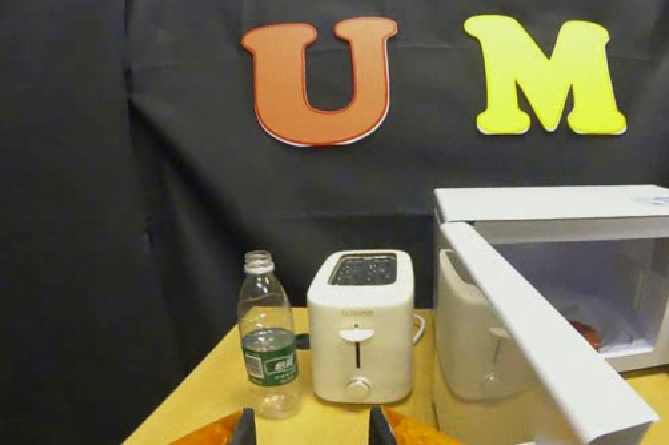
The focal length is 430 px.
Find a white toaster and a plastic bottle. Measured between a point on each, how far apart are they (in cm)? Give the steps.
White toaster: pixel (364, 283), depth ≈ 47.0 cm
Plastic bottle: pixel (263, 305), depth ≈ 41.5 cm
Difference across the image ≈ 10.7 cm
Depth difference = 47.0 − 41.5 = 5.5 cm
Total distance = √(difference across the image² + depth difference²) = √(10.7² + 5.5²) = 12.0 cm
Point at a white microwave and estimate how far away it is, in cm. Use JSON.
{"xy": [589, 272], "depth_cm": 55.9}
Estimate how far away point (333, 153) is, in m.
0.79
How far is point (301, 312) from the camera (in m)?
0.72
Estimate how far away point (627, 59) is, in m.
0.70
